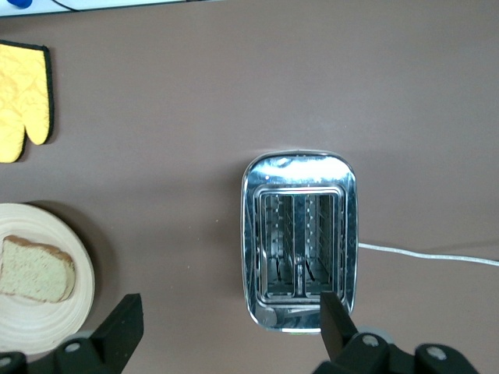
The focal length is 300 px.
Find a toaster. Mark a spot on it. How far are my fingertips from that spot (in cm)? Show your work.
Where the fingertips would meet: at (231, 297), depth ~ 16.4 cm
Toaster: at (300, 238), depth ~ 39.6 cm
Forward = object depth - fingertip depth = 39.6 - 16.4 = 23.2 cm
Right of the fingertips ~ 7.5 cm
Down from the fingertips ~ 0.6 cm
Straight-line distance = sqrt(forward**2 + right**2 + down**2) = sqrt(23.2**2 + 7.5**2 + 0.6**2) = 24.4 cm
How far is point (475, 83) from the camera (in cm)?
53.4
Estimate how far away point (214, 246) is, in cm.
58.8
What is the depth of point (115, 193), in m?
0.59
